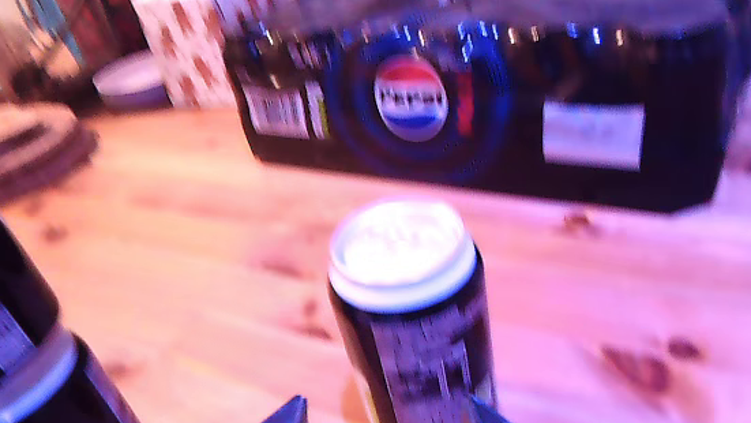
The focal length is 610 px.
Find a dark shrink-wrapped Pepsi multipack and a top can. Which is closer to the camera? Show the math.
Dark shrink-wrapped Pepsi multipack: pixel (581, 78), depth ≈ 37.6 cm
Top can: pixel (402, 254), depth ≈ 23.5 cm
Compare the depths: 23.5 < 37.6
Closer: top can
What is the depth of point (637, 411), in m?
0.294
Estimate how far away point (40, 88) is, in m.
0.771
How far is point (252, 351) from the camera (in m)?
0.380
